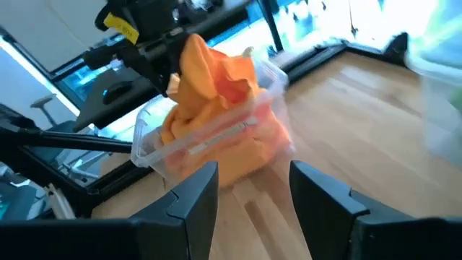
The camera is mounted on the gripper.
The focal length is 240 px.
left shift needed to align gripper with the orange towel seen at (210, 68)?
yes
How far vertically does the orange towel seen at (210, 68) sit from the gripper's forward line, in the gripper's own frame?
0.8 inches up
